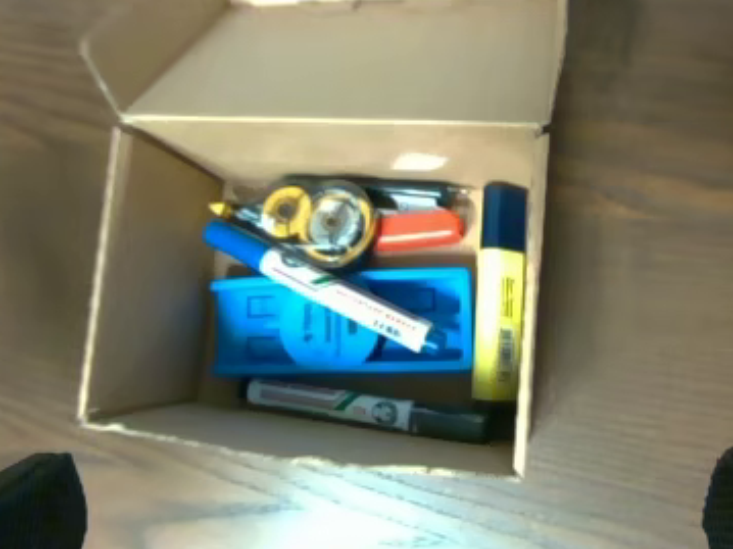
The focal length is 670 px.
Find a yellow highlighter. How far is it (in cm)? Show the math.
Location: (501, 260)
Opposite edges: (494, 433), (504, 184)
Size in the image = √((504 - 494)² + (433 - 184)²) = 249 px
True size ≈ 12.4 cm
Depth = focal length · true size / size in the image = 670 · 12.4 / 249 = 33.4 cm
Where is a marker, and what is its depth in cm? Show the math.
Location: (301, 278)
Opposite edges: (205, 229), (441, 346)
Size in the image = √((441 - 205)² + (346 - 229)²) = 263 px
True size ≈ 13.7 cm
Depth = focal length · true size / size in the image = 670 · 13.7 / 263 = 34.9 cm
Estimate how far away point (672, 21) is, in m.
0.35
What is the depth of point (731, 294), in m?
0.33
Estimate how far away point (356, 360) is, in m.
0.34
